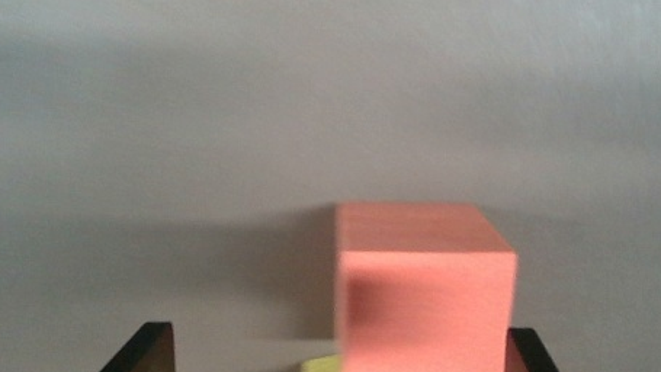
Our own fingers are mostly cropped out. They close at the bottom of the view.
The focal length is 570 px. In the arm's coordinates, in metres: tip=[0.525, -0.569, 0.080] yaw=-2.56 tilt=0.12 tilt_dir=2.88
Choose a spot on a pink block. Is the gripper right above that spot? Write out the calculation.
Pink block: at (424, 269)
Spot straight below the gripper: (339, 315)
Gap right in the picture: about 0.028 m
Gap up in the picture: about 0.016 m
Picture right, in the arm's axes = (cos(yaw), sin(yaw)) = (cos(-2.56), sin(-2.56)) = (-0.836, -0.549)
Picture up, in the arm's axes = (-sin(yaw), cos(yaw)) = (0.549, -0.836)
Move = gap right * picture right + gap up * picture up = 0.028 * (-0.836, -0.549) + 0.016 * (0.549, -0.836) = (-0.015, -0.029) m
Goal = tip + move = (0.525, -0.569) + (-0.015, -0.029) = (0.510, -0.598) m
Length of the move = sqrt((-0.015)^2 + (-0.029)^2) = 0.033 m
Lined up (within 0.02 m)? 0.033 >= 0.02, so no
